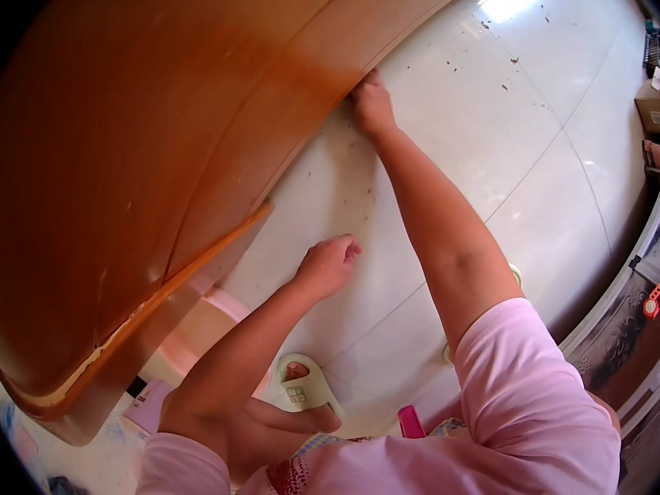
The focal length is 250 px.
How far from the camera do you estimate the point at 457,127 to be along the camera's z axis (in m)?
0.361

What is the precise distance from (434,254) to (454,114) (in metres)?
0.284

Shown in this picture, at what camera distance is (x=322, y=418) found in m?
0.514

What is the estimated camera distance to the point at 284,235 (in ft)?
1.507

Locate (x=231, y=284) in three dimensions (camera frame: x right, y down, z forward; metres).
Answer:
(-0.212, 0.079, 0.510)

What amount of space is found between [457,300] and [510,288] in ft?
0.161

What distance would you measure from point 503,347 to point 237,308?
17.71 inches

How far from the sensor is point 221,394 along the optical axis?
221 millimetres

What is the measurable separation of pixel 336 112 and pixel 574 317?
76.4cm

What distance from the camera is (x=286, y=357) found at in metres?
0.570

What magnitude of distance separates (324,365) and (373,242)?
0.339m

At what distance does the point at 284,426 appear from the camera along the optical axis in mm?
358

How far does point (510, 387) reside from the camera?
11.8 centimetres

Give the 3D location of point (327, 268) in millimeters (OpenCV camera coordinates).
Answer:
(-3, 27, 330)

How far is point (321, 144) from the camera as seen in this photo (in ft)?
1.304

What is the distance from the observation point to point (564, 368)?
0.101m

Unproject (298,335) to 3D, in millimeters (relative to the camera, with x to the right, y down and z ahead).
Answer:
(-74, 200, 548)
